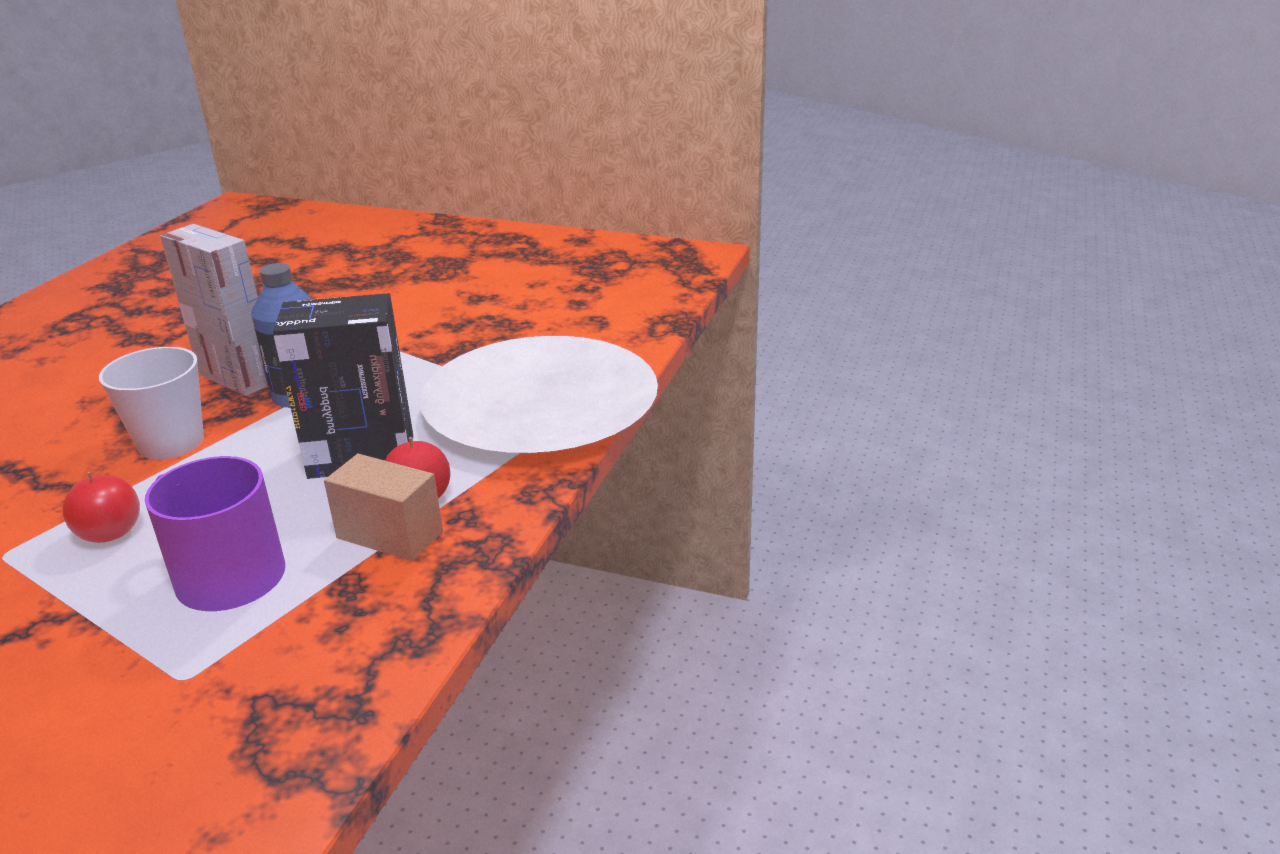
The distance between the lens and the box at pixel column 217, row 305 is 1.12m.
The distance between the lens and the plate at pixel column 538, row 394 is 1.14m.
The distance between the lens and the surface at column 51, row 78 is 3.89m.
The distance between the lens and the mug at pixel column 220, row 542 is 0.83m.
The distance between the lens and the surface at column 141, row 541 is 0.94m.
The distance between the lens and the surface at column 258, row 385 is 1.17m.
The surface at column 1113, row 536 appears at a camera distance of 1.95m.
Between the surface at column 898, row 698 and the surface at column 181, row 338, the nearer to the camera turns out to be the surface at column 181, row 338.
